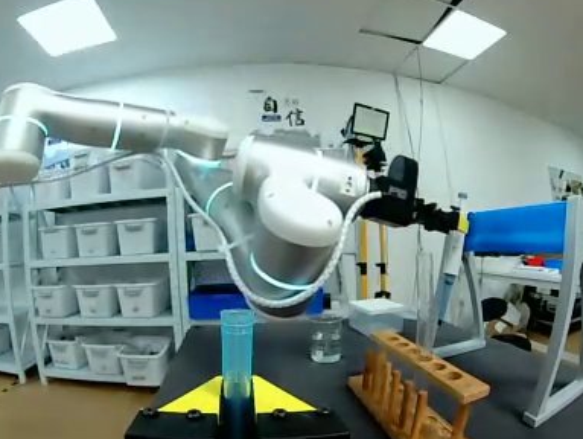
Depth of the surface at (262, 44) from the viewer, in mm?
2426 millimeters.
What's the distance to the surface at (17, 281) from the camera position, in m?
Around 2.081 meters.
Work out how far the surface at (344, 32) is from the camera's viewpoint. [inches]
Maybe 90.3 inches.
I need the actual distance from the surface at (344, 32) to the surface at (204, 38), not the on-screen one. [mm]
Close to 1115 millimeters.
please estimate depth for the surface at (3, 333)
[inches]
It's 73.0 inches away.
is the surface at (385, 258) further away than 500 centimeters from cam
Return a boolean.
false
